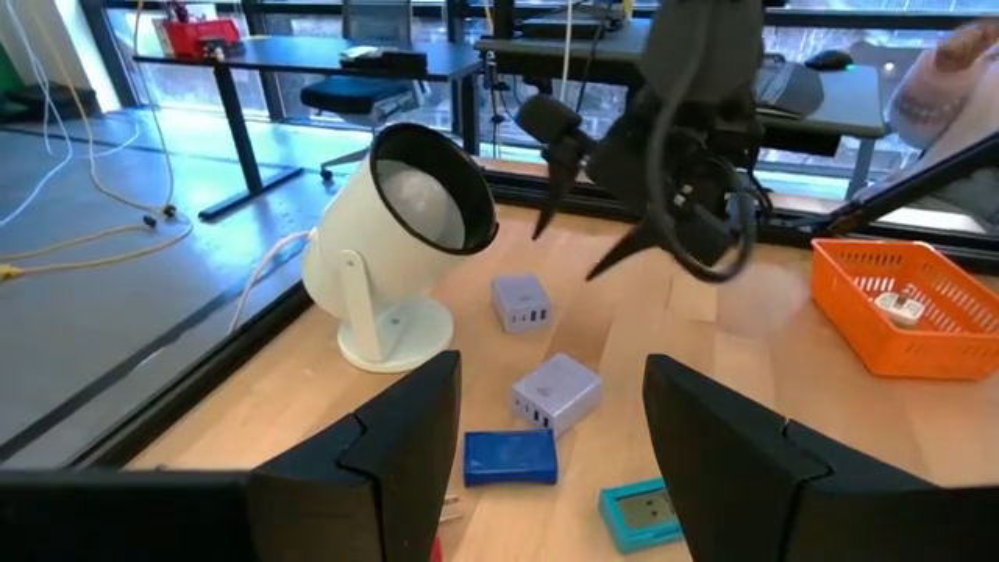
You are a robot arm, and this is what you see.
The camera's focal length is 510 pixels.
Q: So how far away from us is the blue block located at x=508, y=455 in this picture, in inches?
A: 13.2 inches
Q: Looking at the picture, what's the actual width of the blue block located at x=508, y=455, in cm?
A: 3.4 centimetres
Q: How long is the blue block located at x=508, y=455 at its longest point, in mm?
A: 61 millimetres
